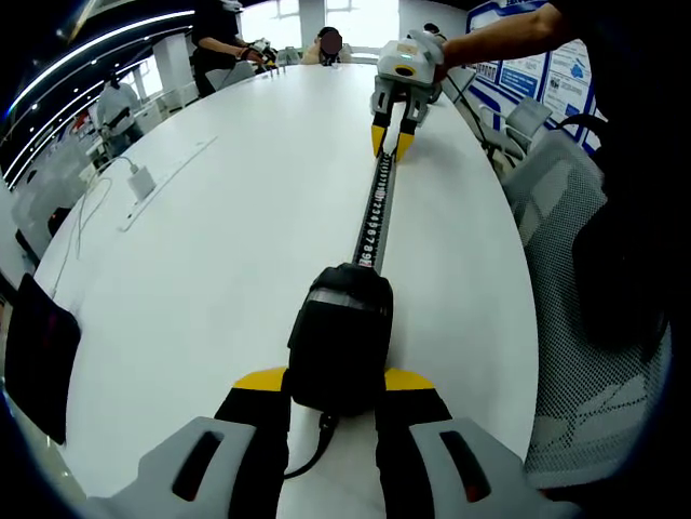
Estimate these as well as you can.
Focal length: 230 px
Hey, how wide's the case located at (341, 337)? Report lengths in centimeters.

about 4.2 centimetres

How far back from the lens is the case located at (341, 337)? Report lengths in centimeters.

about 9.1 centimetres

